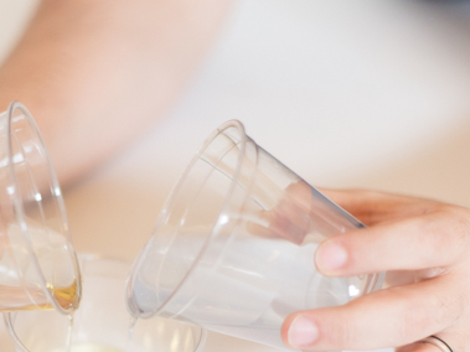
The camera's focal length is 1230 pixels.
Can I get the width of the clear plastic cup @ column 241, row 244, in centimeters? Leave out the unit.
8.9

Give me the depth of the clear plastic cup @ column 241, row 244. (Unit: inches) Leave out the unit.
17.9

